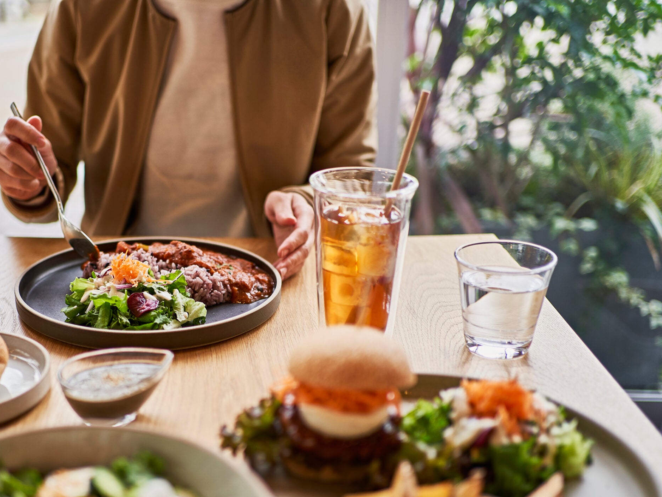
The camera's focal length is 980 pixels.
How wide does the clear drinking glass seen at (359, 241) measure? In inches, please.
about 2.9 inches
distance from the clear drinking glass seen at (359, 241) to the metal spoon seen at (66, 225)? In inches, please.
about 13.8 inches
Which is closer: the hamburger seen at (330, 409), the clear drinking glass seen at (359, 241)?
the hamburger
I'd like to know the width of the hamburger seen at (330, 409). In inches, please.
about 4.0 inches
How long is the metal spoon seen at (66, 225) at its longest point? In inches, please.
about 7.0 inches
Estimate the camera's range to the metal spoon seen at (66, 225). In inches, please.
about 40.5 inches
